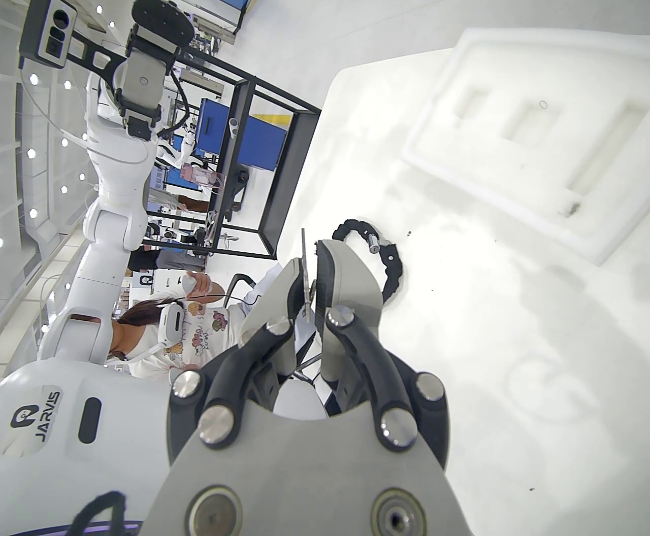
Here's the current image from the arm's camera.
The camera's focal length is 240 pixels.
Operator: Which is at a greater distance from the camera, the point at x=318, y=10 or the point at x=73, y=337?
Robot: The point at x=318, y=10.
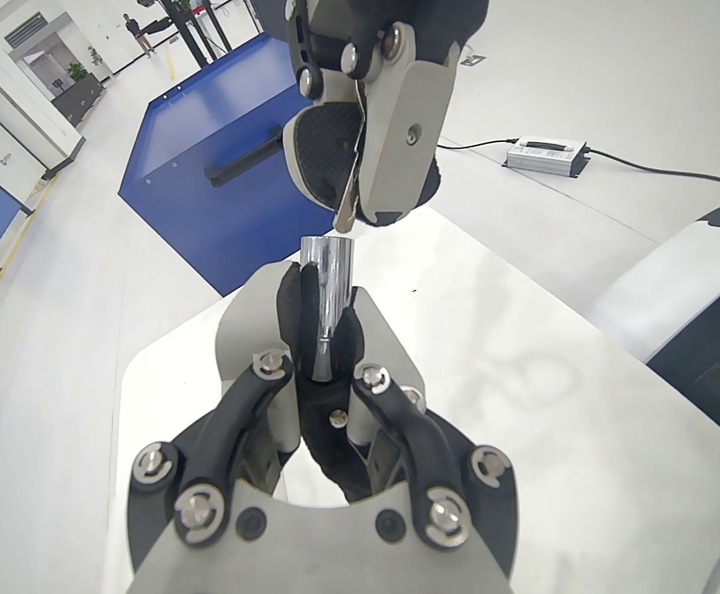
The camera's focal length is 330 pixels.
Operator: Which is at a greater distance from the camera, the chrome cylinder at x=326, y=283 or the point at x=186, y=465?
Robot: The chrome cylinder at x=326, y=283.
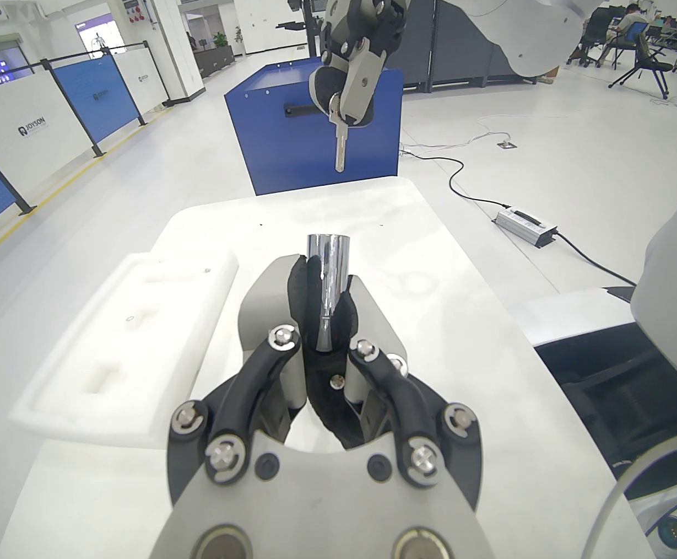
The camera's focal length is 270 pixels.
Operator: Which is at a greater distance from the camera, the point at x=581, y=136 or the lock at x=328, y=278?
Robot: The point at x=581, y=136.
